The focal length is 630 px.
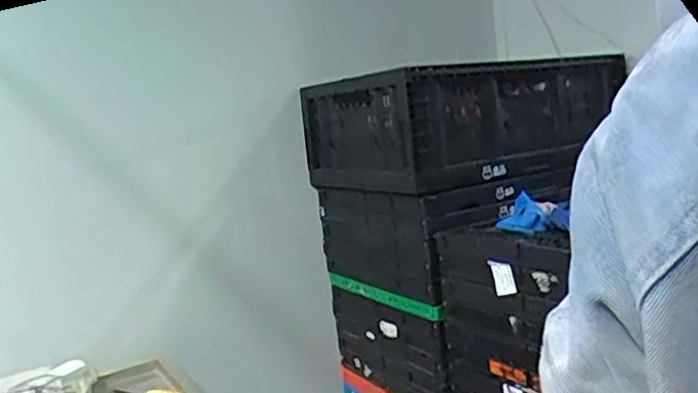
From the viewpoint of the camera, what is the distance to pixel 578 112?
1.236 metres

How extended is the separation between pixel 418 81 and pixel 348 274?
1.497 feet

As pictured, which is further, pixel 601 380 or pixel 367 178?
pixel 367 178

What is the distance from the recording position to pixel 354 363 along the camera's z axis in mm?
1396

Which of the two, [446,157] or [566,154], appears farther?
[566,154]

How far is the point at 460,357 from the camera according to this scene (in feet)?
3.385

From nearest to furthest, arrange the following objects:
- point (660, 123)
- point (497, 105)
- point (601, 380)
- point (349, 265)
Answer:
point (660, 123), point (601, 380), point (497, 105), point (349, 265)

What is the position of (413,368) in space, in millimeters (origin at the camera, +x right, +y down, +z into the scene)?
(121, 321, 1170)

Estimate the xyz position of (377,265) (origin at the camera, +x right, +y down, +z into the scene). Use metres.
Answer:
(0.054, 0.131, 1.195)

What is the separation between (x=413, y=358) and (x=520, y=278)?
338 mm

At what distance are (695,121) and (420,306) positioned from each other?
93.1 centimetres

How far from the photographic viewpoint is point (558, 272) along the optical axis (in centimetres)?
86.7

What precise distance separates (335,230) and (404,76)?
16.88 inches

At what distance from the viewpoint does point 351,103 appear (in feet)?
3.932

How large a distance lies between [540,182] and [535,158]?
0.049 m

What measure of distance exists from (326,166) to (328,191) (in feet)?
0.248

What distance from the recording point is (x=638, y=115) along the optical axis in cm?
25.5

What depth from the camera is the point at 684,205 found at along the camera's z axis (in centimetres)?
22.9

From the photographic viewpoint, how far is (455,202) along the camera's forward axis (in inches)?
43.86

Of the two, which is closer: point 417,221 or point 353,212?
point 417,221

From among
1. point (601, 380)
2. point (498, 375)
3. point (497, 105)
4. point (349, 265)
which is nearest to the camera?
point (601, 380)

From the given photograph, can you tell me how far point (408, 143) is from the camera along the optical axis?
1.027 metres

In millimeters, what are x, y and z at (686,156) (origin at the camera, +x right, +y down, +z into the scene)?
(125, -15, 231)
